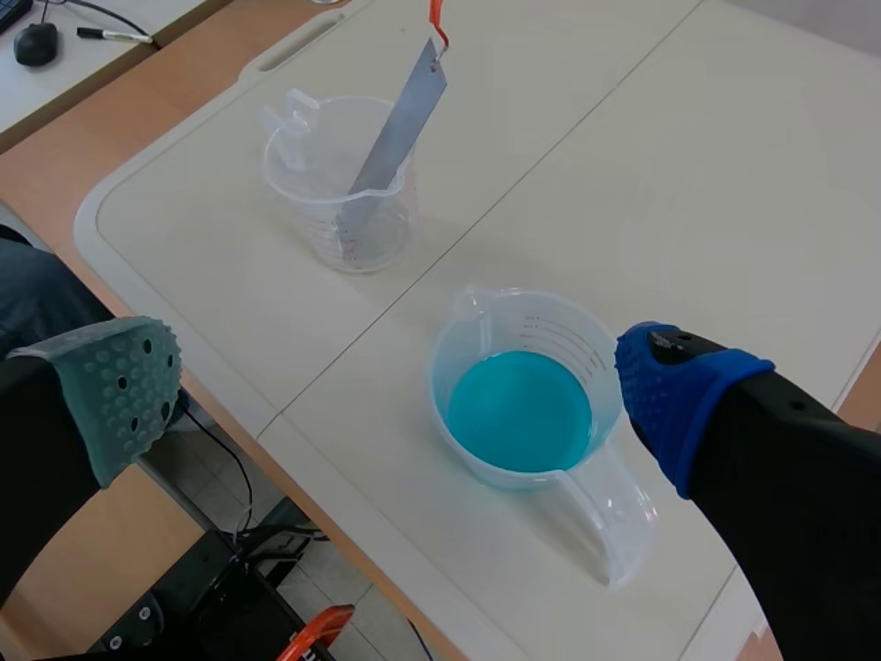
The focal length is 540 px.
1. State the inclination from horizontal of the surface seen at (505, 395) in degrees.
16°
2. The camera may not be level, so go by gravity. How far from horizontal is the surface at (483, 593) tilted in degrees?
0°
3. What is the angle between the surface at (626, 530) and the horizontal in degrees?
71°
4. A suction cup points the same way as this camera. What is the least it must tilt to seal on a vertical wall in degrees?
64°
